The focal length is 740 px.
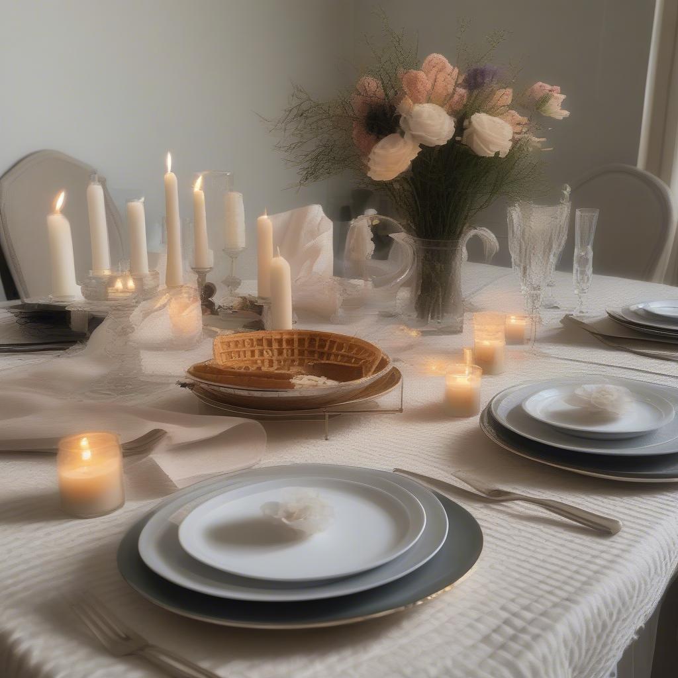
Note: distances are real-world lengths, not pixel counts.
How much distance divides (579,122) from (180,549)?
9.16ft

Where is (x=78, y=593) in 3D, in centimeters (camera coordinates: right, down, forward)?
(-18, 17, 51)

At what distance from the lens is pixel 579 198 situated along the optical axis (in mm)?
2527

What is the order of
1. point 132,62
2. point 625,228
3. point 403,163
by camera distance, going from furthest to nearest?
1. point 132,62
2. point 625,228
3. point 403,163

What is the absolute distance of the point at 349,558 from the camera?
0.50 metres

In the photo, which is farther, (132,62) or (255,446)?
(132,62)

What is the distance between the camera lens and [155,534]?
1.76ft

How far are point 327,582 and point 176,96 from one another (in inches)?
109

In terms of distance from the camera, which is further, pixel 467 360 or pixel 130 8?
pixel 130 8

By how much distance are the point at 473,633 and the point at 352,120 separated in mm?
985

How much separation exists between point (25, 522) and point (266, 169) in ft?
9.55

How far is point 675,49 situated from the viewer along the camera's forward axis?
2.68 meters

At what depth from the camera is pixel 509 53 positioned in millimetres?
3078

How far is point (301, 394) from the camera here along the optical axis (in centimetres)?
80

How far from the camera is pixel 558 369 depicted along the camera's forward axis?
1.07 m

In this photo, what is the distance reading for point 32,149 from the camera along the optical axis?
98.3 inches

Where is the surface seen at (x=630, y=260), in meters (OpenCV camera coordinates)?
(0.92, -0.25, 2.34)

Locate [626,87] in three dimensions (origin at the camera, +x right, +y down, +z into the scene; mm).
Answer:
(1067, -932, 2756)

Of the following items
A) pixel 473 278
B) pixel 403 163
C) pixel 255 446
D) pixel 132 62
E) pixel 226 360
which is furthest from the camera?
pixel 132 62

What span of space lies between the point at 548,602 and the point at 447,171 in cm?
84

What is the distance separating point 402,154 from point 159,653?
847 millimetres

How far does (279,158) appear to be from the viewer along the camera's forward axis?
342cm

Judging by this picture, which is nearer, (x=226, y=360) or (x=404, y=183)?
(x=226, y=360)
